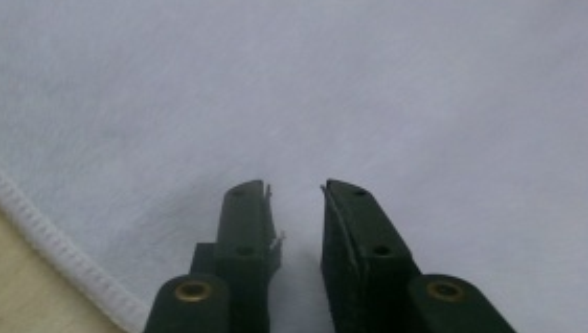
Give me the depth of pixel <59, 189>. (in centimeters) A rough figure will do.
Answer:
I'd say 10 cm.
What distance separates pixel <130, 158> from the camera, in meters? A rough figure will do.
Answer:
Maybe 0.12 m.
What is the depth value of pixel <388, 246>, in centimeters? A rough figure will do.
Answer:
Its depth is about 8 cm.
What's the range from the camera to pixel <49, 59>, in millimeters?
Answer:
Close to 136 mm.
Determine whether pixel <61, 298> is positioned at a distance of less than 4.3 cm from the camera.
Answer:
no
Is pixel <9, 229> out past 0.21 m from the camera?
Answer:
no
